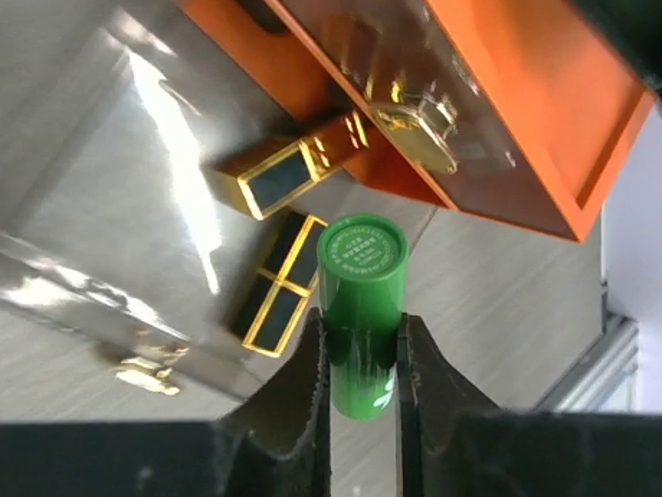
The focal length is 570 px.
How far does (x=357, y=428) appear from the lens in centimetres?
39.7

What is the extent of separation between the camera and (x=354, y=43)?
0.201 m

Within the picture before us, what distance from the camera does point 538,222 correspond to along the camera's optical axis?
0.788ft

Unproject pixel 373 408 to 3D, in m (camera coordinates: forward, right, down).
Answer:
(0.145, 0.011, 0.041)

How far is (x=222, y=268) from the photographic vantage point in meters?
0.301

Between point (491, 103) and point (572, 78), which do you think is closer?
point (491, 103)

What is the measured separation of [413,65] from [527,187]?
6.9 centimetres

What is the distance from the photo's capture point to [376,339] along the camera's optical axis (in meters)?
0.125

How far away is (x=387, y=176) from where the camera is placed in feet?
1.075

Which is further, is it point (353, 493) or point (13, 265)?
point (353, 493)

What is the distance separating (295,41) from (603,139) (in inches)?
6.13

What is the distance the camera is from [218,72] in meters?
0.274

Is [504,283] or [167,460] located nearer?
[167,460]

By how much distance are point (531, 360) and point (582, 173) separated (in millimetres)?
350

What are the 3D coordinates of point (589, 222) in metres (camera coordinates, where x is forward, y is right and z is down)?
(0.234, 0.111, -0.011)

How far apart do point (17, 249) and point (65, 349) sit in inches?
1.96

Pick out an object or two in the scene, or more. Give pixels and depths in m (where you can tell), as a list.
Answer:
- clear drawer (81,211)
- green tube (361,283): 0.109 m
- orange box (498,59): 0.177 m

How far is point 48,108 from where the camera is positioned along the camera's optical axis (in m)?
0.235
